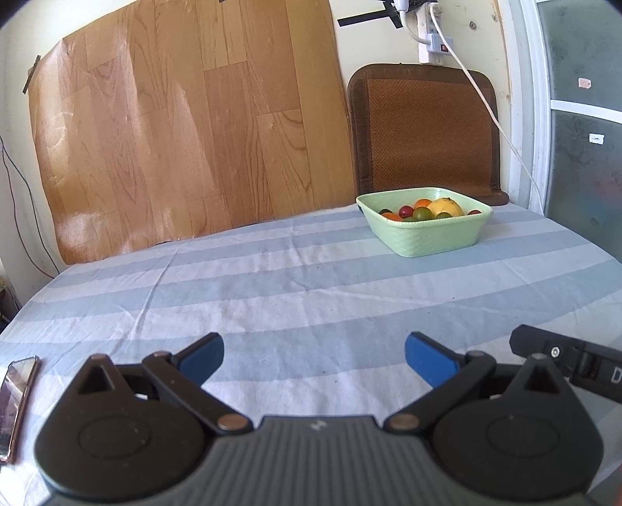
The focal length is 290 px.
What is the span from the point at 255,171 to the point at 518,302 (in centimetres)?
51.2

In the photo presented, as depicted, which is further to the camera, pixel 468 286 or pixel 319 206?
pixel 319 206

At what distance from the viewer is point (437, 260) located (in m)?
0.351

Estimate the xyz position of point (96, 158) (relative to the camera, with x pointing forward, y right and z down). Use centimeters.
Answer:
(47.5, -50.0, -24.7)

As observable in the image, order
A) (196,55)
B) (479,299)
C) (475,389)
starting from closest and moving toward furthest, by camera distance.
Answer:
1. (475,389)
2. (479,299)
3. (196,55)

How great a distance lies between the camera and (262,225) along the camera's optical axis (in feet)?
1.945

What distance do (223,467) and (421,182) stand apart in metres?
0.646

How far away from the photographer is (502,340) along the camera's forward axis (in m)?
0.219

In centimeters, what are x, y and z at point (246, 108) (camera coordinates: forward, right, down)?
(49.4, -14.0, -31.2)

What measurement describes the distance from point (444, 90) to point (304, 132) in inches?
12.50

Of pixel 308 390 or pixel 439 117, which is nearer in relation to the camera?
pixel 308 390

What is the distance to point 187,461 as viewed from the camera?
4.3 centimetres

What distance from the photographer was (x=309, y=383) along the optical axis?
215mm

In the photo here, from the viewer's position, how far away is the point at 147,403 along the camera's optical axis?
2.31 inches

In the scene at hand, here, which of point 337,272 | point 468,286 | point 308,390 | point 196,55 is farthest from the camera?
point 196,55

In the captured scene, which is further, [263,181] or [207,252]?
[263,181]

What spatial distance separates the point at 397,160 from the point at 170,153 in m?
0.475

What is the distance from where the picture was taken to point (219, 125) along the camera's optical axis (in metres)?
0.502

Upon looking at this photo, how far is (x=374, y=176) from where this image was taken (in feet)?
1.902

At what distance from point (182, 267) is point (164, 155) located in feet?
0.872

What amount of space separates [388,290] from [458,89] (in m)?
0.509

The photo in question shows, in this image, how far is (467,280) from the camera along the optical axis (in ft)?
1.006

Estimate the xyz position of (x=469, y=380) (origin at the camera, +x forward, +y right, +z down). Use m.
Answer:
(0.072, 0.044, 0.033)
